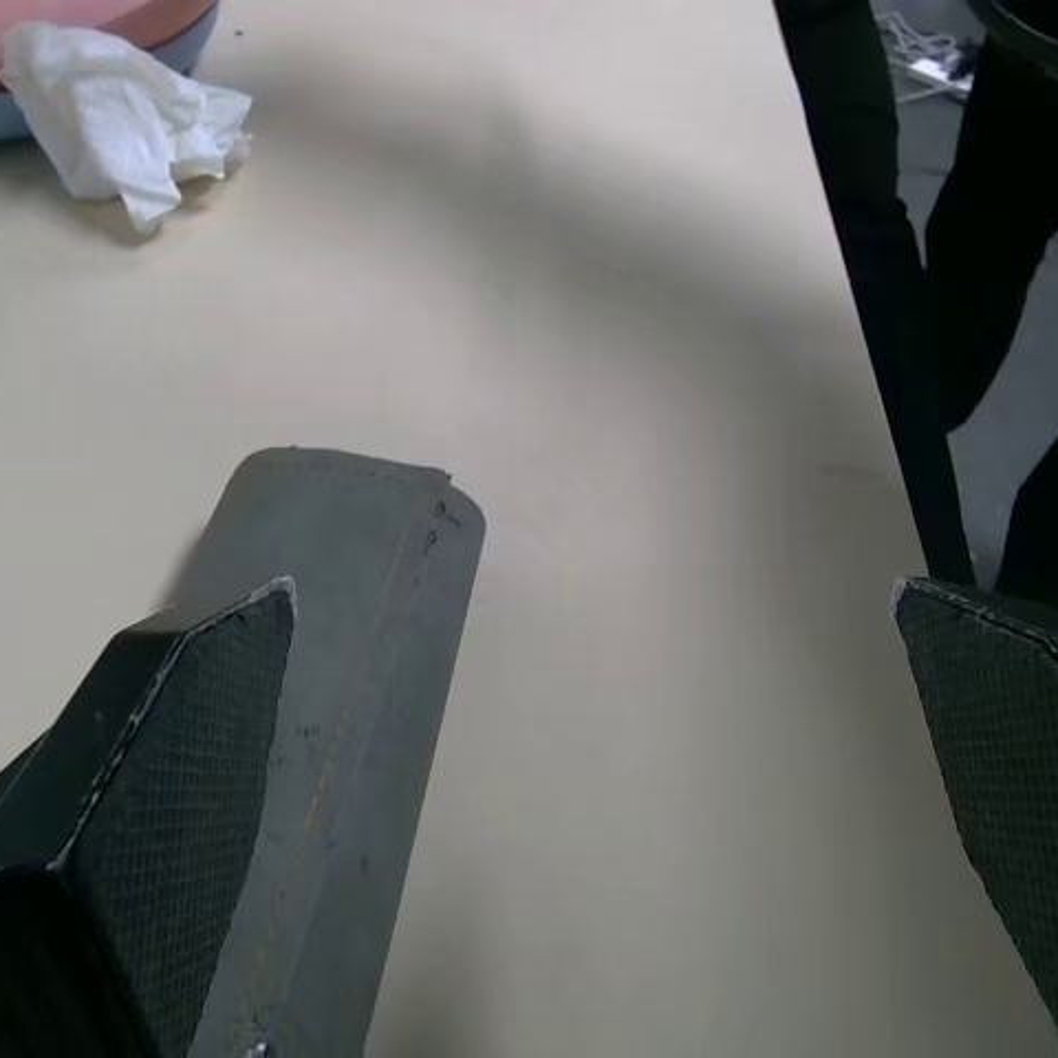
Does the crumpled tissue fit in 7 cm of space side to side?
Yes
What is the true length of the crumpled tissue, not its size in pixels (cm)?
7.6
